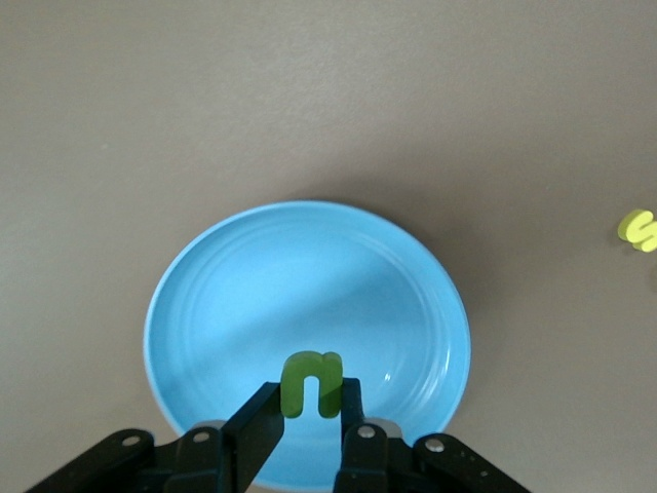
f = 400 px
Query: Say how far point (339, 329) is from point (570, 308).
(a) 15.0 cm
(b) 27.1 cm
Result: a
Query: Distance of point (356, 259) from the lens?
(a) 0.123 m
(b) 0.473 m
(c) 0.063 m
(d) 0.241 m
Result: d
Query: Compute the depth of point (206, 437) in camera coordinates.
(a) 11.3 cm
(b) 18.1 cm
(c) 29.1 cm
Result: a
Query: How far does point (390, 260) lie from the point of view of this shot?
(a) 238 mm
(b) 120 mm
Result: a
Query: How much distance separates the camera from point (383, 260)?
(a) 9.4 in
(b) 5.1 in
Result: a
